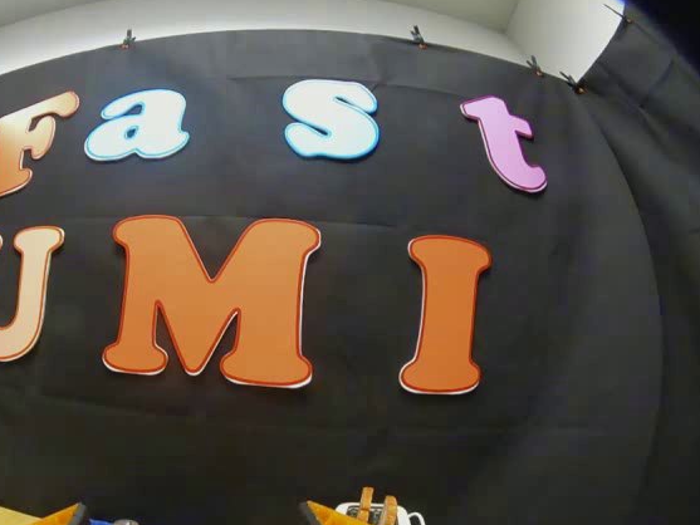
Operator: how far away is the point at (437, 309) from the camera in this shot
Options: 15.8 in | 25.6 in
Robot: 25.6 in
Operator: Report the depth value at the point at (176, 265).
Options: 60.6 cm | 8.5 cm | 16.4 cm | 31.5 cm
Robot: 60.6 cm
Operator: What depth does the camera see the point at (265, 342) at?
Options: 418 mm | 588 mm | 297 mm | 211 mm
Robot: 588 mm
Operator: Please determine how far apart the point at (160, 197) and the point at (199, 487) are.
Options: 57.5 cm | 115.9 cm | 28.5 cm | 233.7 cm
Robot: 57.5 cm
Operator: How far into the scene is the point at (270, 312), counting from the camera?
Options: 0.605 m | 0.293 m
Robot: 0.605 m
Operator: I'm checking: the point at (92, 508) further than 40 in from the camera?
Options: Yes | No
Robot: No
